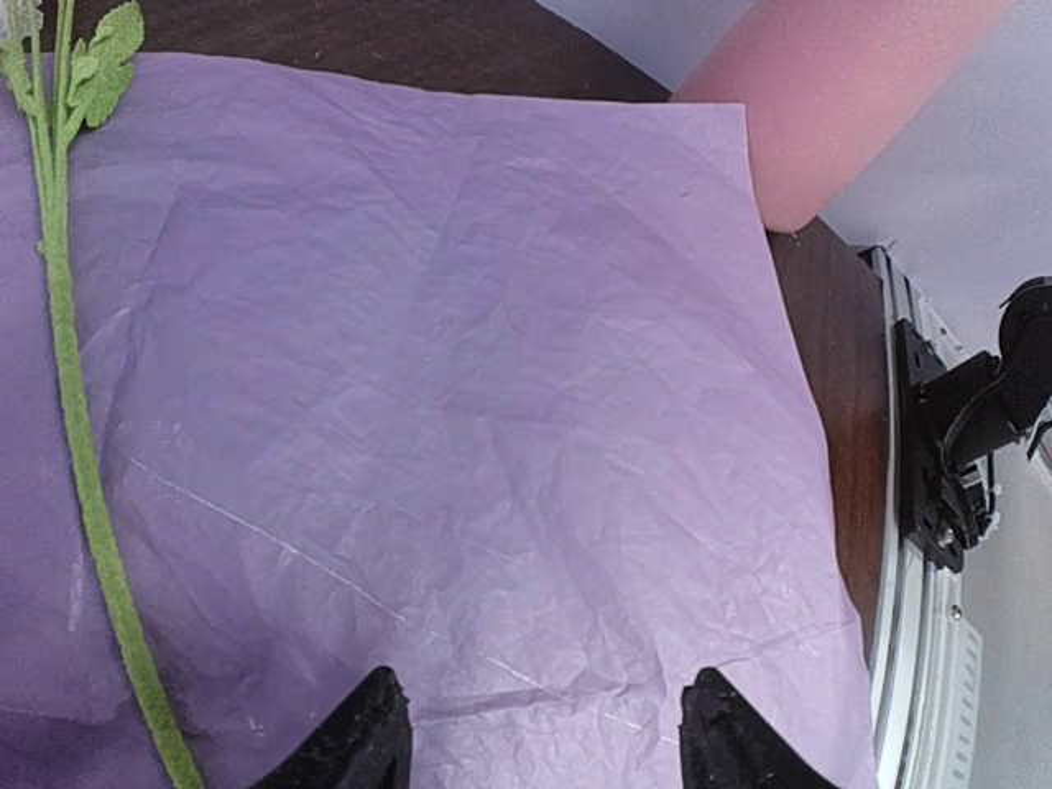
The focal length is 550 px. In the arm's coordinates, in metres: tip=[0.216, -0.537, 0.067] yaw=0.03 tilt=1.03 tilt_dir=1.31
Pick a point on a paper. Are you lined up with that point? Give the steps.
Paper: at (454, 411)
Where the gripper would land, going straight down: (465, 699)
Error right in the picture ≈ -0.010 m
Error up in the picture ≈ 0.083 m
Picture right, in the arm's axes = (cos(yaw), sin(yaw)) = (cos(0.03), sin(0.03)) = (1.000, 0.030)
Picture up, in the arm's axes = (-sin(yaw), cos(yaw)) = (-0.030, 1.000)
Move = error right · picture right + error up · picture up = -0.010 · (1.000, 0.030) + 0.083 · (-0.030, 1.000) = (-0.012, 0.083) m
New position = tip + move = (0.216, -0.537) + (-0.012, 0.083) = (0.204, -0.454) m
Distance to move = √((-0.012)² + 0.083²) = 0.084 m
Lined up (within 0.02 m)? 0.084 ≥ 0.02, so no
